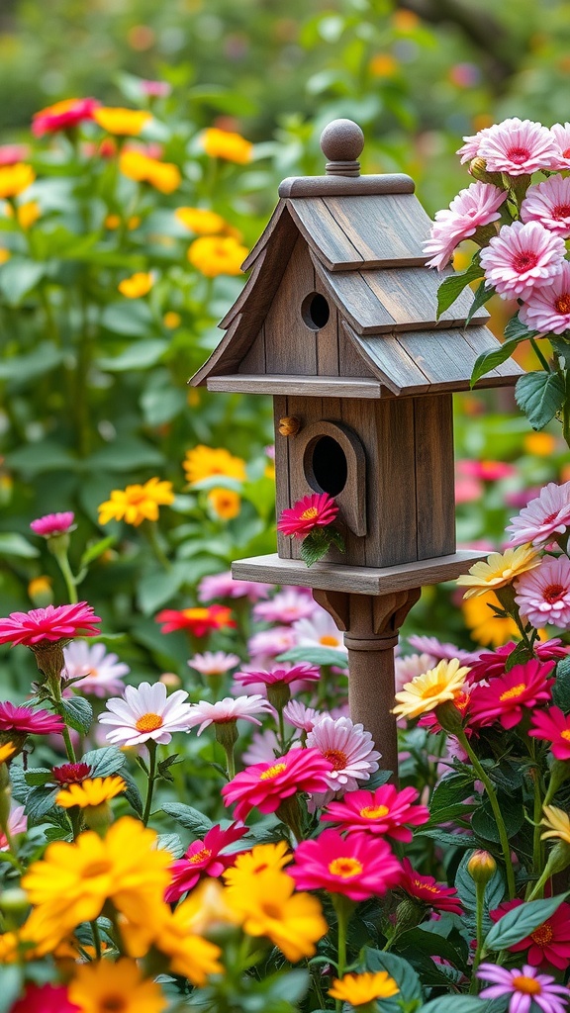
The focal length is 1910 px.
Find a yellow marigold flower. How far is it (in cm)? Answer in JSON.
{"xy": [279, 913], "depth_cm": 127.7}
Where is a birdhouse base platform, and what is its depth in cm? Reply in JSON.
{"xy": [355, 574], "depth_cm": 167.3}
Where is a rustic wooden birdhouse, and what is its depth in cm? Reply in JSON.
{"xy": [358, 393], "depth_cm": 163.9}
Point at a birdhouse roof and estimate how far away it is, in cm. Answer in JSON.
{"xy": [361, 293], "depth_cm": 168.0}
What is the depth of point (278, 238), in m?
1.730
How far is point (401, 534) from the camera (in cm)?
171.9
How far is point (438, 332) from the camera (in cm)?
170.7
